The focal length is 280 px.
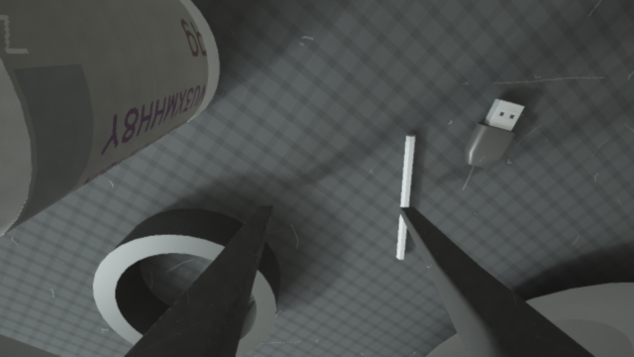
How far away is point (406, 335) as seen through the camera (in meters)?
0.204

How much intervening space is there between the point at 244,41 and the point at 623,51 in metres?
0.168

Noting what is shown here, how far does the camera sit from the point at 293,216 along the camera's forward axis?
0.522ft

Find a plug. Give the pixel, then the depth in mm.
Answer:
(492, 135), 132 mm

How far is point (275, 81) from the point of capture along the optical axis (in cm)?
12.8

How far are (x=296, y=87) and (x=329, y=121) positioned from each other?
2.2 centimetres

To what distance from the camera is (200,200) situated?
0.154 metres

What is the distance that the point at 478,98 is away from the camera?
133 mm

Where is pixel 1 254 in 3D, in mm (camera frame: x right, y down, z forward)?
(-188, 45, 167)

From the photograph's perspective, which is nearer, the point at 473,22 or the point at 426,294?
the point at 473,22

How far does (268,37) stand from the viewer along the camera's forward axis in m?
0.120

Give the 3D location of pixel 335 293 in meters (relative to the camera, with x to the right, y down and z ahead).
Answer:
(0.012, 0.075, 0.185)

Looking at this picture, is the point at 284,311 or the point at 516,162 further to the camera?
the point at 284,311

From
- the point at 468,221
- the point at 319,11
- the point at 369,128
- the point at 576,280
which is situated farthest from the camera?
the point at 576,280

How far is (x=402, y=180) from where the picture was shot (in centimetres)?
15.1

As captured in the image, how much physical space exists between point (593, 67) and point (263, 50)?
0.150 metres

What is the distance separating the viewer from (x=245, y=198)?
0.154 metres

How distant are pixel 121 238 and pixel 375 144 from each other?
0.154 m
